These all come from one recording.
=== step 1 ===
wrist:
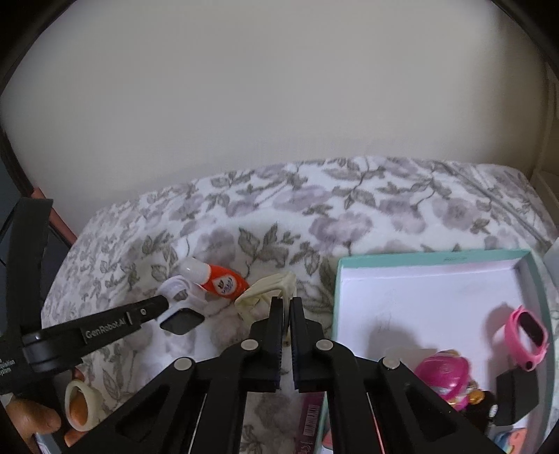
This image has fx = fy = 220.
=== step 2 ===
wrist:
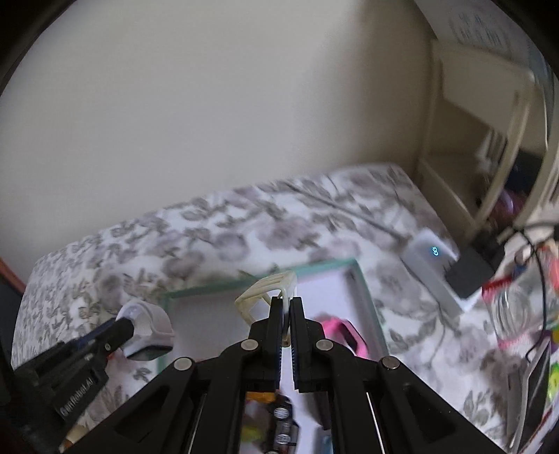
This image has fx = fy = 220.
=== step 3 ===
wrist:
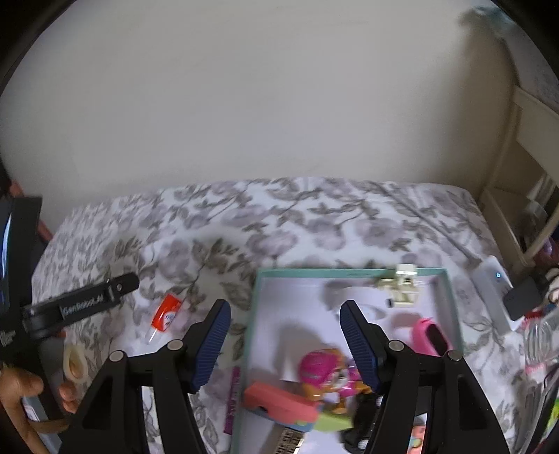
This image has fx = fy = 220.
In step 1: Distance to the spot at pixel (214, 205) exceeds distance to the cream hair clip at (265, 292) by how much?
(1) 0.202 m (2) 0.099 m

(1) 0.202 m

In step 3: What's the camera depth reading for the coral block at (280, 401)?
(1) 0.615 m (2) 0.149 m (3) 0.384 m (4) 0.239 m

(2) 0.149 m

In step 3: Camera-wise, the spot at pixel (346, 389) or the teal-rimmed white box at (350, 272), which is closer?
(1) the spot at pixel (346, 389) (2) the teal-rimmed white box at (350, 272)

(1) the spot at pixel (346, 389)

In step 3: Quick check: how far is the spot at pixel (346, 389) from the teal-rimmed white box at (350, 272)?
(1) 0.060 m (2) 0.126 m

(2) 0.126 m

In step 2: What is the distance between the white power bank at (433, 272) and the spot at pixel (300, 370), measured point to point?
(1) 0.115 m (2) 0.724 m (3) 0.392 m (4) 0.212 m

(4) 0.212 m

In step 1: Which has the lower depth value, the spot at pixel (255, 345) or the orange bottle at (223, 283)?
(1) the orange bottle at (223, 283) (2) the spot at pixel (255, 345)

(2) the spot at pixel (255, 345)

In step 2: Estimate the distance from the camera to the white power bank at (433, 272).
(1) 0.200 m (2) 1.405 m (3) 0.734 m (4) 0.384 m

(1) 0.200 m

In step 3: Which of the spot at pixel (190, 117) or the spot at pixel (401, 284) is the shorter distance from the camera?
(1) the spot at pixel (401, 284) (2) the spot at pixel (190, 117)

(1) the spot at pixel (401, 284)

